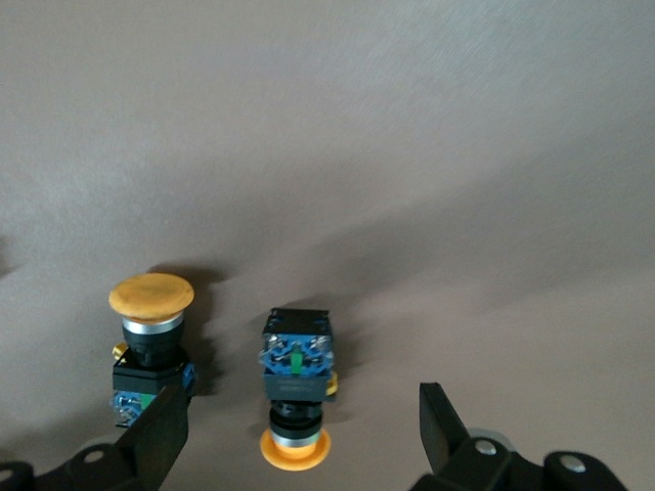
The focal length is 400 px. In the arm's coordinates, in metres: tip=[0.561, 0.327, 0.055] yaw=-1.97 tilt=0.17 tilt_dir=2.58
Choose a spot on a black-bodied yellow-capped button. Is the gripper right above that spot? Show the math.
Black-bodied yellow-capped button: at (296, 393)
Where the gripper would land: (309, 348)
Gap right in the image ≈ -0.007 m
Gap up in the image ≈ -0.025 m
Image right, in the arm's axes = (cos(yaw), sin(yaw)) = (cos(-1.97), sin(-1.97)) = (-0.389, -0.921)
Image up, in the arm's axes = (-sin(yaw), cos(yaw)) = (0.921, -0.389)
Move = gap right × image right + gap up × image up = -0.007 × (-0.389, -0.921) + (-0.025) × (0.921, -0.389) = (-0.020, 0.016) m
Target = tip + move = (0.561, 0.327) + (-0.020, 0.016) = (0.541, 0.343) m
Length of the move = √((-0.020)² + 0.016²) = 0.026 m
Lined up (within 0.02 m)? 0.026 ≥ 0.02, so no
